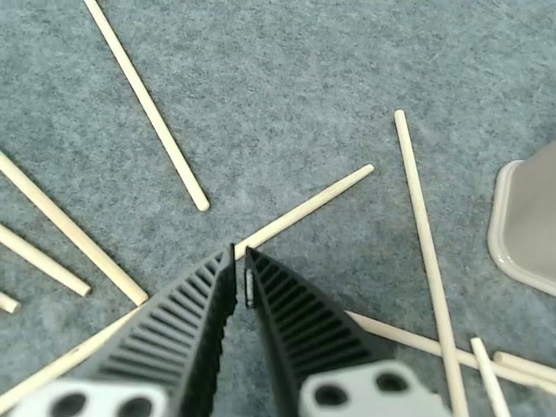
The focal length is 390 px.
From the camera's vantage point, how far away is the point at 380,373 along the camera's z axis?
0.08 metres

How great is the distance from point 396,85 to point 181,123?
11.7 centimetres

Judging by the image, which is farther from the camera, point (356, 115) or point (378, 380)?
point (356, 115)

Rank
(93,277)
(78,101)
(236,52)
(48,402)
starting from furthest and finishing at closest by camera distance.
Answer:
(236,52), (78,101), (93,277), (48,402)

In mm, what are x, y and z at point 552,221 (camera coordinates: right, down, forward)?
(112, 5, 159)

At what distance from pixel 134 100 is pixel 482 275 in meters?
0.18

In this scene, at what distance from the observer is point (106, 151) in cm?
17.8

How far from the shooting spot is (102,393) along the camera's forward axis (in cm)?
7.1

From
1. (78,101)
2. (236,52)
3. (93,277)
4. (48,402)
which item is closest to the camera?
(48,402)

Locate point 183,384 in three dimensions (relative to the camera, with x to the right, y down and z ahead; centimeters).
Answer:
(-1.8, 3.4, 7.6)

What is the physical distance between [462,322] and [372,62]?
5.58 inches

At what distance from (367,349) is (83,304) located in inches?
4.57

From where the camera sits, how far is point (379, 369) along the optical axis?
0.08 meters

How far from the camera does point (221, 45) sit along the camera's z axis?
209 mm

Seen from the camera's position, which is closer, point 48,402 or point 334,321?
point 48,402

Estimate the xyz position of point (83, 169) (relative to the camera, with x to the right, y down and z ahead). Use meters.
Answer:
(-0.084, -0.018, 0.173)

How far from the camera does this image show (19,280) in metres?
0.15

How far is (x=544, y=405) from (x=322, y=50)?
19.5 cm

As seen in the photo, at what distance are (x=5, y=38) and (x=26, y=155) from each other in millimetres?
70

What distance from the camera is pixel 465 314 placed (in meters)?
0.17

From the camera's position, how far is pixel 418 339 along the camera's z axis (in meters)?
0.16

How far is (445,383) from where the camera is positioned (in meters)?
0.15
